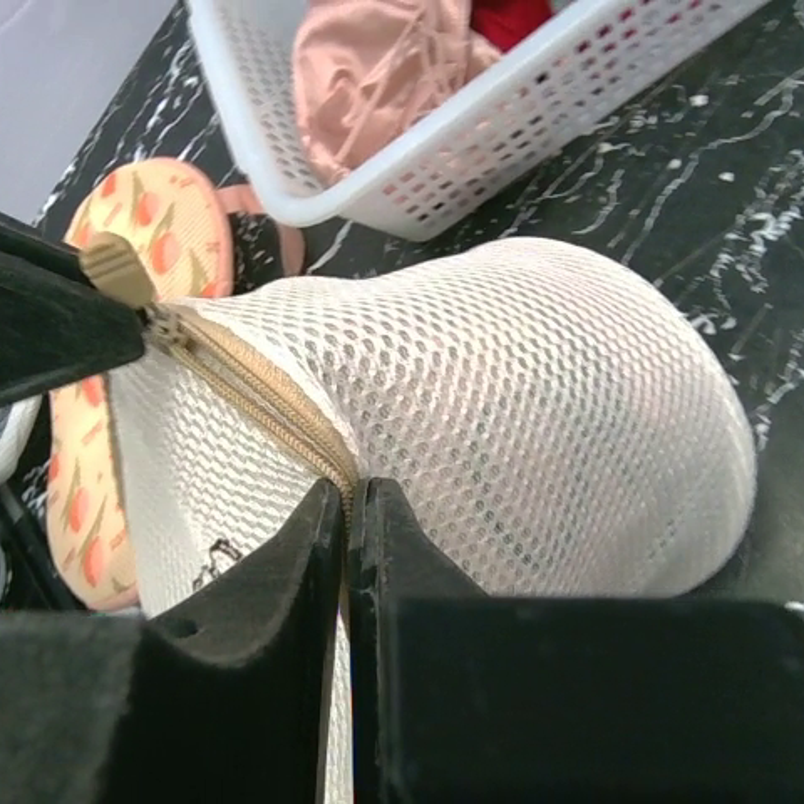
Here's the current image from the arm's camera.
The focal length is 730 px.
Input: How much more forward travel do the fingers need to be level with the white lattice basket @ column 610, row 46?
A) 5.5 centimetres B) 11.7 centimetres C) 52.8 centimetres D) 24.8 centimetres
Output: D
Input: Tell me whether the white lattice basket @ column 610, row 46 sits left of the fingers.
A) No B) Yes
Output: A
